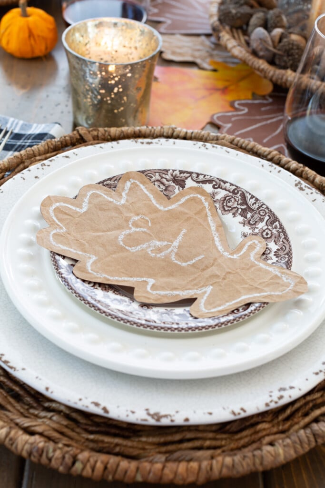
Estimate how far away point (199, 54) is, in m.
1.102
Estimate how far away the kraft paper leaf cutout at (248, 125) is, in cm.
91.4
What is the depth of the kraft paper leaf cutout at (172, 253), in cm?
47.2
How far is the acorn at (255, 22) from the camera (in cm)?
97.4
